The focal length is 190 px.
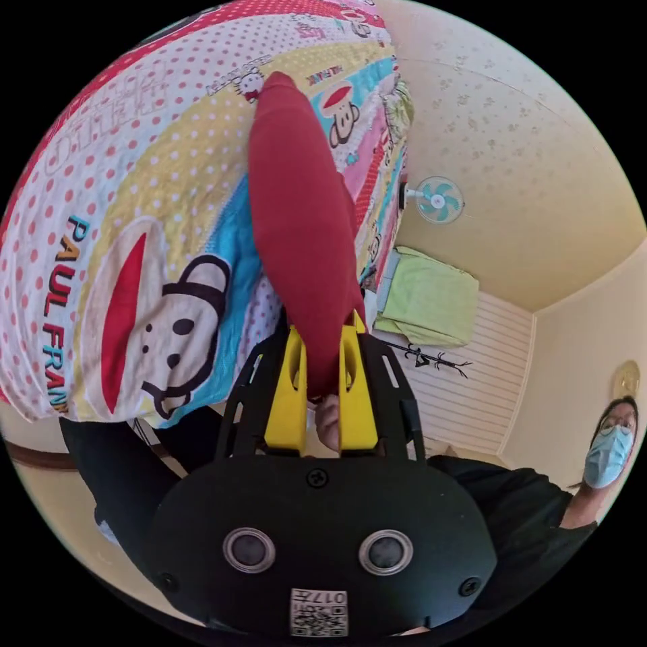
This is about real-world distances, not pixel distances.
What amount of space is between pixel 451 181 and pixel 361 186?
3.415 feet

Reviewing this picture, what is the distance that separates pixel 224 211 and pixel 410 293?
2.182 meters

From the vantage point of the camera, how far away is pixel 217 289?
7.72 inches

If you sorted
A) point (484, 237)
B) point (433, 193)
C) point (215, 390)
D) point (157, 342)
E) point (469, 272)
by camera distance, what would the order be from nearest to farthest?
point (157, 342), point (215, 390), point (433, 193), point (484, 237), point (469, 272)

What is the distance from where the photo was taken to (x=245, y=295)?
258 mm

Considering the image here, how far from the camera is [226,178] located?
6.10 inches

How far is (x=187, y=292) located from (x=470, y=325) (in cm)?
263.8

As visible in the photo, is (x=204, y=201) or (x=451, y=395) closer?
(x=204, y=201)

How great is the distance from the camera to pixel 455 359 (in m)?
2.173

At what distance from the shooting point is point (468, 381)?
2091 millimetres

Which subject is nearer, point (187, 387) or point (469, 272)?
point (187, 387)

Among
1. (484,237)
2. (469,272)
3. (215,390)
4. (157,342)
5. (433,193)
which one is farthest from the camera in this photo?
(469,272)

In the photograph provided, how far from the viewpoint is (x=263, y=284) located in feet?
0.955

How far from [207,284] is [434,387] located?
8.821ft

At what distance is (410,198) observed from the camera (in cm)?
121.5

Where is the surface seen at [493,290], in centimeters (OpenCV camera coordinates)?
(238.5, -56.2, 202.6)

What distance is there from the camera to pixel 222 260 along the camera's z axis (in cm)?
19.6

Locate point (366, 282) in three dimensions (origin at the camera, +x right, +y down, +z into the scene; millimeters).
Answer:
(190, -219, 855)

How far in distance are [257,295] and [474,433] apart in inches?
123.33

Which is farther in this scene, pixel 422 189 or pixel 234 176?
pixel 422 189

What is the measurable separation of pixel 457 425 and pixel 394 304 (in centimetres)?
189.8

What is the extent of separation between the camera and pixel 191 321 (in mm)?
178

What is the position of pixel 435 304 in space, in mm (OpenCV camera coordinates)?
(1291, -301, 2013)
